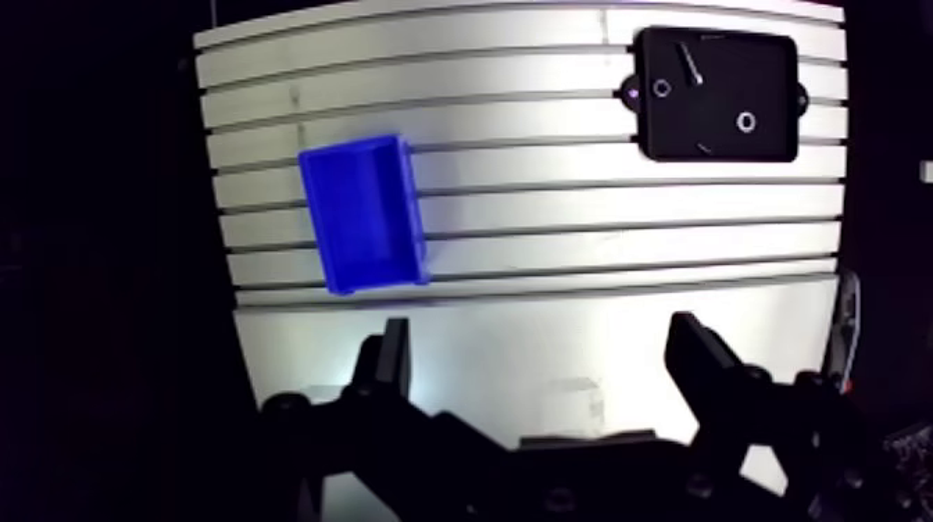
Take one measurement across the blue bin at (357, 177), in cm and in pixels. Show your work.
Physical size ~ 10.7 cm
Opposite edges: (315, 226), (417, 207)
Size in the image = sqrt((417 - 315)**2 + (226 - 207)**2) = 104 px
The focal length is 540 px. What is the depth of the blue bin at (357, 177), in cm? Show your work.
Depth = focal length * physical size / size in the image = 540 * 10.7 / 104 = 55.6 cm
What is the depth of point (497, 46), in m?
0.529
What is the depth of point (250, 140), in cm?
57.8
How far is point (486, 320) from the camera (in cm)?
61.8
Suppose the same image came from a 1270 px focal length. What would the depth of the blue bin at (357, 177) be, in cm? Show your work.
Depth = focal length * physical size / size in the image = 1270 * 10.7 / 104 = 130.7 cm
